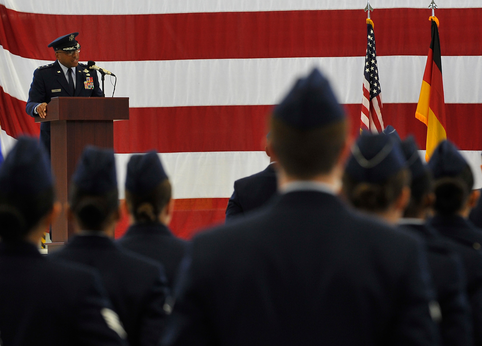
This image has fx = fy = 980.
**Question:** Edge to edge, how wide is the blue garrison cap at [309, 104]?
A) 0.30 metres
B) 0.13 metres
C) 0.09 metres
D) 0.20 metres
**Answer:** D) 0.20 metres

